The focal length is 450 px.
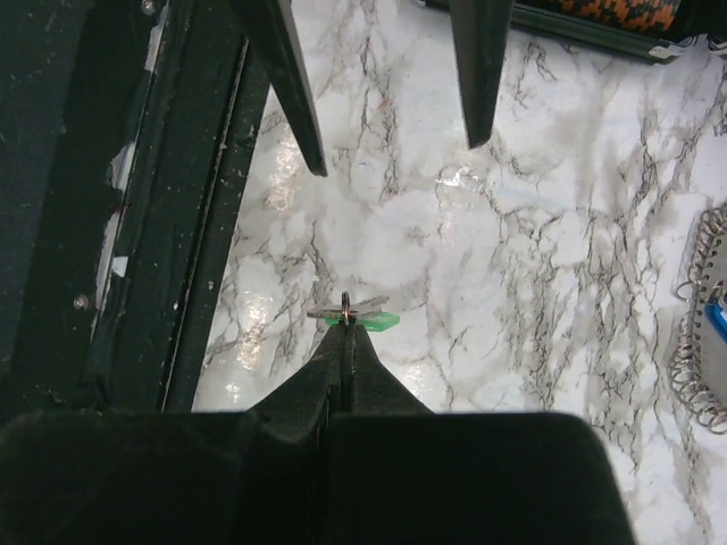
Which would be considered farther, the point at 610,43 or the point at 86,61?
the point at 86,61

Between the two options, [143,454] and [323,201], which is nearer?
[143,454]

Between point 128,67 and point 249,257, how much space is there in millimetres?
178

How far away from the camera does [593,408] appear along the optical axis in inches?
13.75

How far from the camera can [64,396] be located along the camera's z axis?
1.152 feet

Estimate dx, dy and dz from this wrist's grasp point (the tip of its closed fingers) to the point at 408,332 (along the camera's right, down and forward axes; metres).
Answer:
(0.039, 0.025, 0.201)

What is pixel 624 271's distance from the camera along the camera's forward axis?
348mm

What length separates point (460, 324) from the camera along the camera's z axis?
0.35 meters

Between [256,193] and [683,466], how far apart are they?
400mm

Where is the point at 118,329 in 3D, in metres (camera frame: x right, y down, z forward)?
(-0.198, 0.044, 0.354)

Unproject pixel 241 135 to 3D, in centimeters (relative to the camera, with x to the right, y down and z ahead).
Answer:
(-9.9, -11.1, 35.3)

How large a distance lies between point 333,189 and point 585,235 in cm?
20.1

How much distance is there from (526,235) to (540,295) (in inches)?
1.90

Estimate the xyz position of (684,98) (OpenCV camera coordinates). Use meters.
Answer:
(0.249, -0.139, 0.346)

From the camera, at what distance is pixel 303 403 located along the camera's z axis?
84mm

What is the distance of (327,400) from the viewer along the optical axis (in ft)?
0.28

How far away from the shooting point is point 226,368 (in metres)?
0.35

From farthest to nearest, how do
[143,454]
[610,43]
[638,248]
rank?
[638,248], [610,43], [143,454]

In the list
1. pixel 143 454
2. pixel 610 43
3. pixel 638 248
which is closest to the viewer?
pixel 143 454

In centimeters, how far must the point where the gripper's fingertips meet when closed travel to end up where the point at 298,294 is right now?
20.8

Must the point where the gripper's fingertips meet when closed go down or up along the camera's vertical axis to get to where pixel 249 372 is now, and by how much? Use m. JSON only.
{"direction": "down", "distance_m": 0.058}

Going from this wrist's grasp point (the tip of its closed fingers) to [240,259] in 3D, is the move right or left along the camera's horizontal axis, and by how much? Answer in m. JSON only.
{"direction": "left", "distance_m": 0.093}

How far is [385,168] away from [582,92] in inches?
6.52

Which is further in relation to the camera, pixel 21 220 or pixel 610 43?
pixel 21 220

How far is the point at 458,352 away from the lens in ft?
1.15

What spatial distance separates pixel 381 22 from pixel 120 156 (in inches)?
9.09

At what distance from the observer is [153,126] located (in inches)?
13.78
